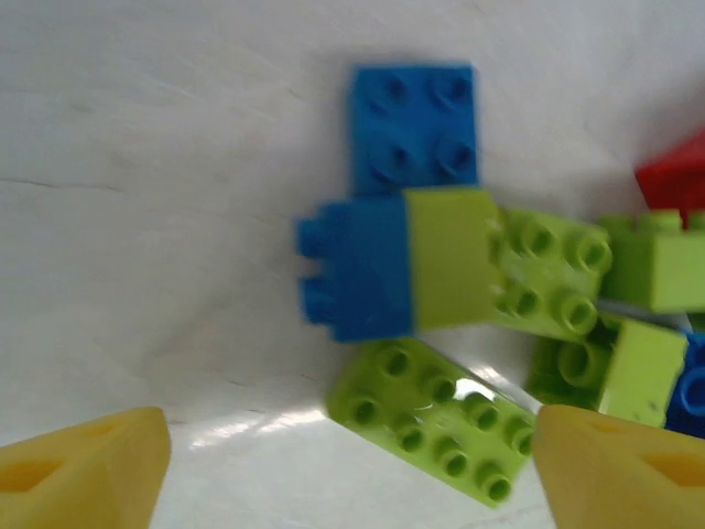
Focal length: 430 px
- If the left half of the photo were blacked out, could you still see the red lego at (672, 181)?
- yes
- In this photo, which edge of the lime green lego at (408, 399) faces toward the red lego at (672, 181): right or left?
- right
- If I tell a helper to swap the blue brick at (686, 408) with the lime green lego at (408, 399), in which direction would they carry the blue brick at (686, 408) across the image, right or left?
- left
- Say the blue brick at (686, 408) is blown rightward. Does it drift toward the middle or the edge of the image?
- the edge
